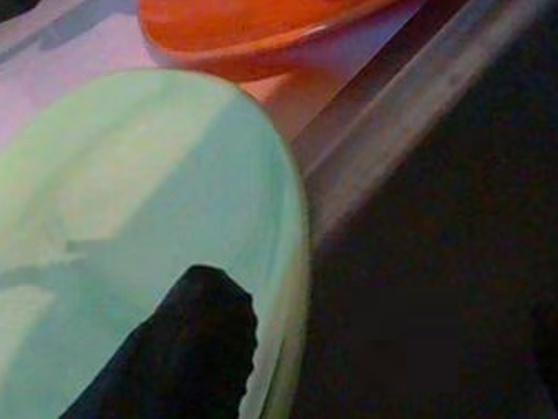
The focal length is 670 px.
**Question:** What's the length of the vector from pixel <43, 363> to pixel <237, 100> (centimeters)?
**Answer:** 9.4

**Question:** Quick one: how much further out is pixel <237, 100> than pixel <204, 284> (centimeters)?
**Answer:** 9.9

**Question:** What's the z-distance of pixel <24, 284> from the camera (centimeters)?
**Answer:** 21.8

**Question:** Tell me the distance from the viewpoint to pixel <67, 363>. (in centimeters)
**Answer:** 18.9

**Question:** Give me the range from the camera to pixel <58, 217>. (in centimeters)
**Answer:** 22.3

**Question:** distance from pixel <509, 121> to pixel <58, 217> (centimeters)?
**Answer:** 14.7

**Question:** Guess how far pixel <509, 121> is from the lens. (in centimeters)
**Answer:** 20.3

